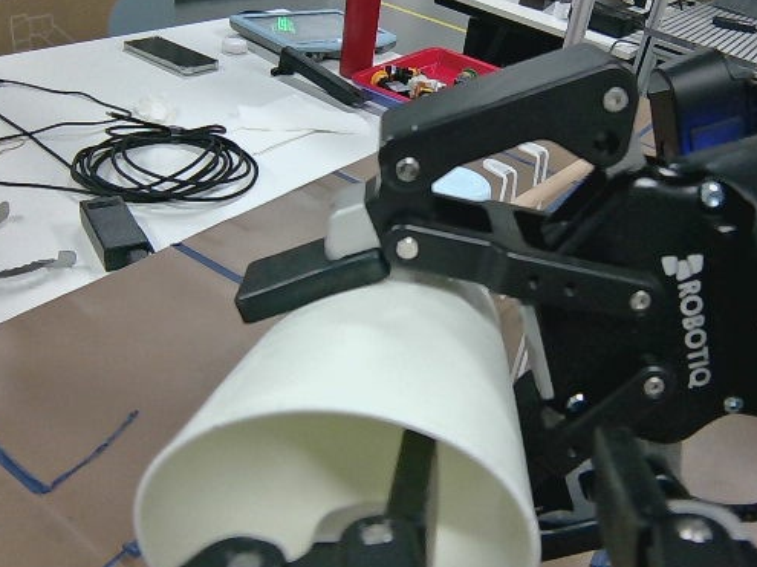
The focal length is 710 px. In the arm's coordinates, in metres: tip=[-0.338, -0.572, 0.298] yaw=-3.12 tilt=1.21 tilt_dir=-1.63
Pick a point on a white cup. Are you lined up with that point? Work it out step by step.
White cup: pixel (288, 451)
Where the gripper would land if lowered vertically: (518, 499)
Error right in the picture ≈ -0.057 m
Error up in the picture ≈ 0.018 m
Picture right, in the arm's axes = (cos(yaw), sin(yaw)) = (cos(-3.12), sin(-3.12)) = (-1.000, -0.022)
Picture up, in the arm's axes = (-sin(yaw), cos(yaw)) = (0.022, -1.000)
Move = error right × picture right + error up × picture up = -0.057 × (-1.000, -0.022) + 0.018 × (0.022, -1.000) = (0.057, -0.017) m
New position = tip + move = (-0.338, -0.572) + (0.057, -0.017) = (-0.281, -0.589) m
Distance to move = √(0.057² + (-0.017)²) = 0.059 m
Lined up (within 0.02 m)? 0.059 ≥ 0.02, so no
